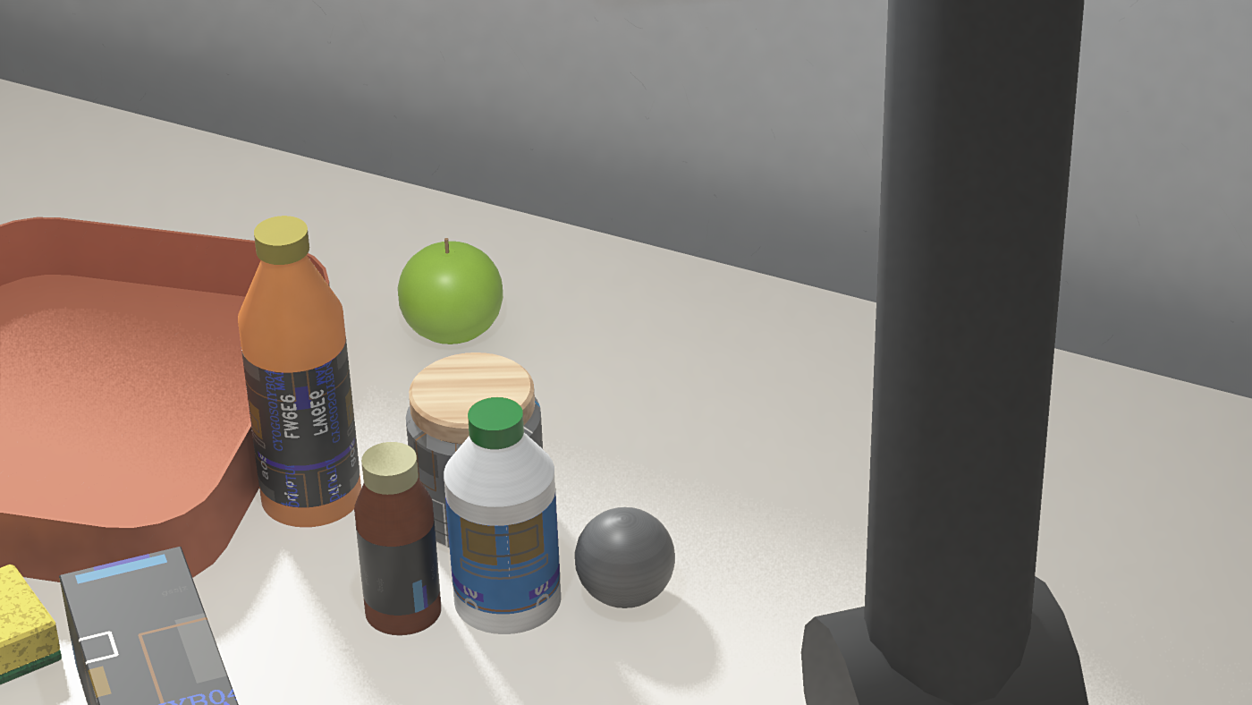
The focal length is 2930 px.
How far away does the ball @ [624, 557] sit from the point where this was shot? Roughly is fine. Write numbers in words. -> One hundred sixty-two centimetres
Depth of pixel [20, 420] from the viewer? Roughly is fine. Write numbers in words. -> One hundred eighty-one centimetres
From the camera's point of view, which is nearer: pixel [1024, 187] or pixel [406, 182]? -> Pixel [1024, 187]
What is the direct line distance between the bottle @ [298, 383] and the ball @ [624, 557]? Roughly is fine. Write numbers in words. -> Twenty-one centimetres
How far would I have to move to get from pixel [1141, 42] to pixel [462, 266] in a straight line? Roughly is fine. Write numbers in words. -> Forty-four centimetres
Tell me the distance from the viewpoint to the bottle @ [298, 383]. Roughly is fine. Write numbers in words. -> One hundred sixty-six centimetres
